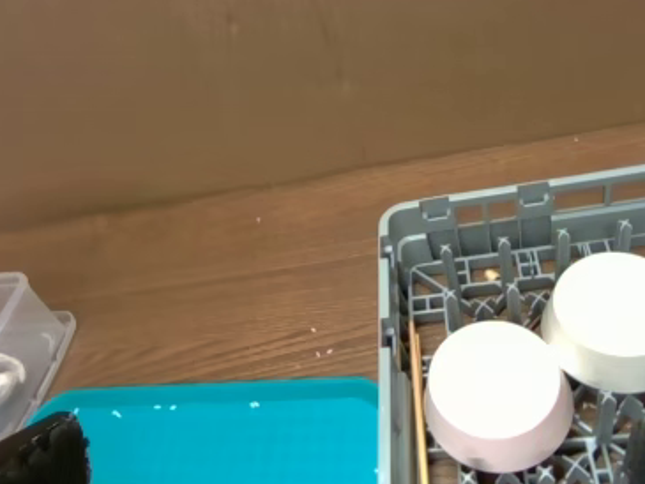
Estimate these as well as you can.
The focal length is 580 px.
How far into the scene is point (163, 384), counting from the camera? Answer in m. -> 0.641 metres
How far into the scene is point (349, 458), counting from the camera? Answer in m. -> 0.516 metres
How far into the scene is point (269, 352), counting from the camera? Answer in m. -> 0.626 metres
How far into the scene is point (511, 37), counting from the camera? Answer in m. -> 0.622 metres
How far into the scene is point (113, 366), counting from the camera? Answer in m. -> 0.681 metres
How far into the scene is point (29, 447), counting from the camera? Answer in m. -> 0.082 metres
